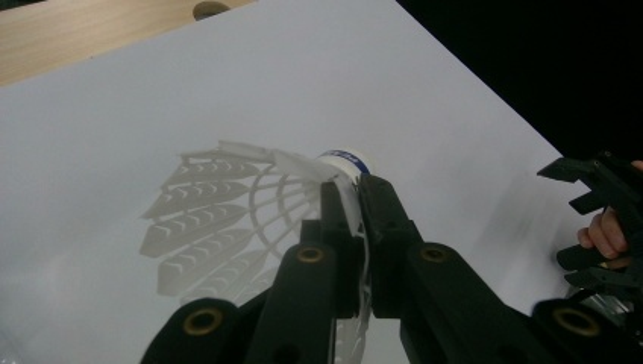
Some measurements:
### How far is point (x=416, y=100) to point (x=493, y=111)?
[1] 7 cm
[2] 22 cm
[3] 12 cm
3

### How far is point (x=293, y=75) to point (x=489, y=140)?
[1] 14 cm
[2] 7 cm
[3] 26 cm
3

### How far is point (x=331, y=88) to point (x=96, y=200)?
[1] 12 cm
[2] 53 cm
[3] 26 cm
3

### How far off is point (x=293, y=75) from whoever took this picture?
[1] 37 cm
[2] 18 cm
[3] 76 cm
1

